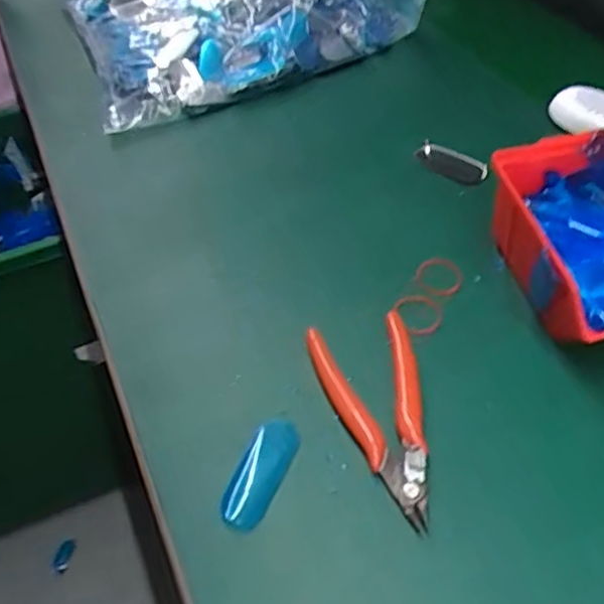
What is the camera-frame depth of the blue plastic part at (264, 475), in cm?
33.8
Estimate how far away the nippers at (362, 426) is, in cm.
35.2
